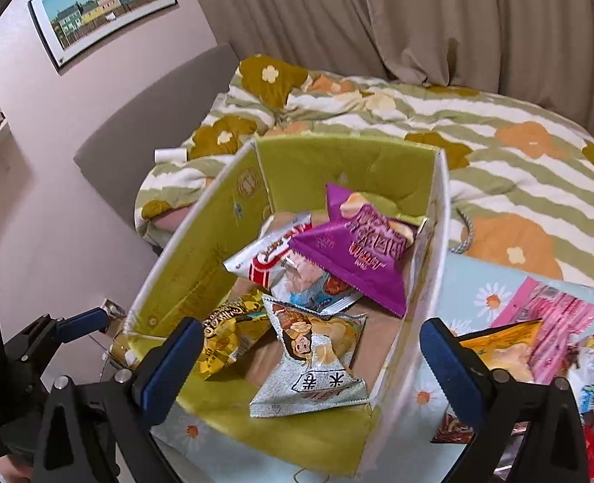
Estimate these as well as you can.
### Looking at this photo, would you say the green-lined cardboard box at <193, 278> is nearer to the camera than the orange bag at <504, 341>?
no

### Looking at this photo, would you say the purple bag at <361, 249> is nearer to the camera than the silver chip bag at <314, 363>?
no

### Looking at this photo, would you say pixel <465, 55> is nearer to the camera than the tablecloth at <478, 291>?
no

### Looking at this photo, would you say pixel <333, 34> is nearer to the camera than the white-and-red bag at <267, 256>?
no

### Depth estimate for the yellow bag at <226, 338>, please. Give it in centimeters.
23.7

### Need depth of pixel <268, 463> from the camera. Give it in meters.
0.200

